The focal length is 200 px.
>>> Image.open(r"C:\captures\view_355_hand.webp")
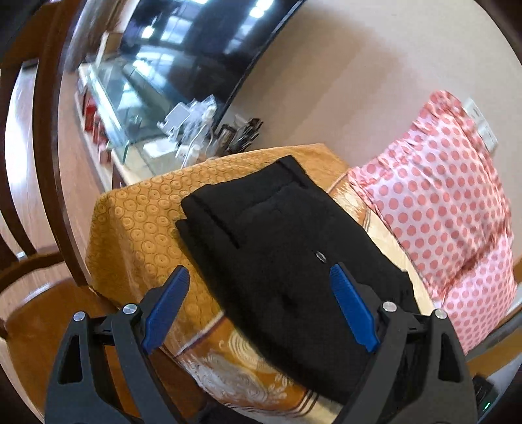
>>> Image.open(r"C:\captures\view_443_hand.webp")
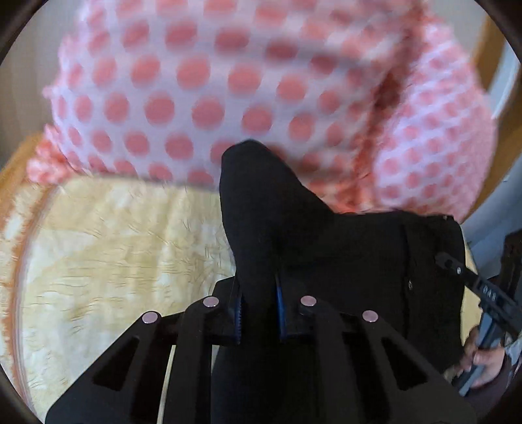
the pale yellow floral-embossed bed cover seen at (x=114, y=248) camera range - 5.9 inches
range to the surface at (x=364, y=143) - 11.4 inches
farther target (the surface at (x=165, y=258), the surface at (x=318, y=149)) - The surface at (x=318, y=149)
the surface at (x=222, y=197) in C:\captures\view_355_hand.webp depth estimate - 6.2 inches
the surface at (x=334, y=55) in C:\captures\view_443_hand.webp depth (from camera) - 5.9 inches
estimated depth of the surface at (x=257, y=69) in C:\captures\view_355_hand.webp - 24.5 inches
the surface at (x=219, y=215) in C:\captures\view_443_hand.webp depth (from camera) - 8.3 inches
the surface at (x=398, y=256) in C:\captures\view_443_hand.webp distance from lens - 6.1 inches
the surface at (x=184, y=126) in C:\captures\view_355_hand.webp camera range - 21.3 inches
